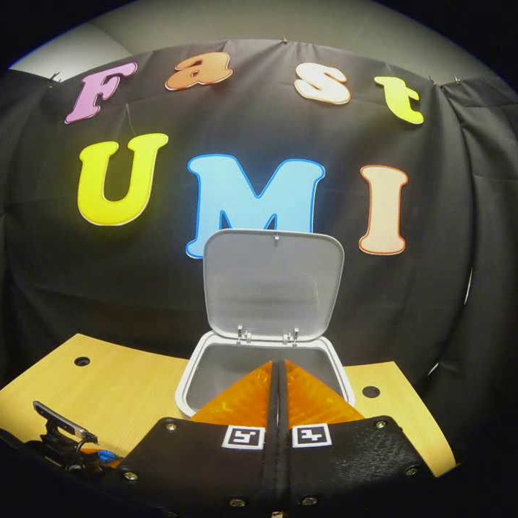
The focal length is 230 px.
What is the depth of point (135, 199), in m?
0.492
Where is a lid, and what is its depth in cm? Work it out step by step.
Pixel: (272, 268)
Edges: (204, 282), (338, 287)
Span in pixels = sqrt((338 - 204)**2 + (287 - 282)**2) = 134 px
True span ~ 19.7 cm
Depth = focal length * true span / span in pixels = 230 * 19.7 / 134 = 33.8 cm
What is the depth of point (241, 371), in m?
0.372
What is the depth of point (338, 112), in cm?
50.3
